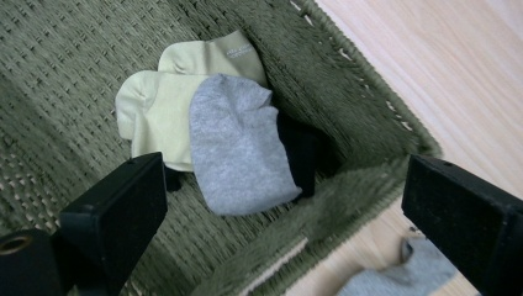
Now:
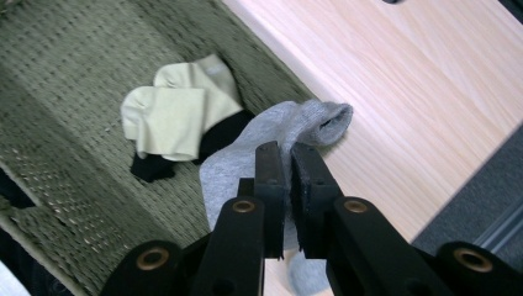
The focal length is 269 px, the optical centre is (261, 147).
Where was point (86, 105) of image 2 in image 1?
[74, 92]
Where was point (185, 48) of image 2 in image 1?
[200, 22]
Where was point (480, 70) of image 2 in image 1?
out of view
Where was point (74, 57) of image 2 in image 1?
[60, 29]
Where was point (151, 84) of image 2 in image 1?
[154, 68]
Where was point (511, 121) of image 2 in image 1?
out of view
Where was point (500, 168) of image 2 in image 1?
out of view
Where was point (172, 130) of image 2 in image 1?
[178, 130]
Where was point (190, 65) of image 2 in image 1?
[206, 45]
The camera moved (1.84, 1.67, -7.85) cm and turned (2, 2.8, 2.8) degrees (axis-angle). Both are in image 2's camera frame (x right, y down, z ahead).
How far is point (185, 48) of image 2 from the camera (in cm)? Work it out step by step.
Same point in image 1: (200, 22)
Lens distortion: small
With the camera's turn undone = (200, 22) rotated by (-2, -2.8, -2.8) degrees = (181, 35)
Disparity in y = 35 - 48 = -13 px
Pixels from centre = 35 - 147 = -112 px
Depth = (focal length × move down - pixels from centre × move ahead) / disparity = (269 × 1.67 - (-112) × (-7.85)) / (-13) = (449.23 - 879.2) / (-13) = -429.97 / (-13) = 33.1 cm
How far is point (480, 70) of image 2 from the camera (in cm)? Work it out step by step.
Same point in image 1: out of view, so can't triangulate
Depth by eye ≈ 35.5 cm
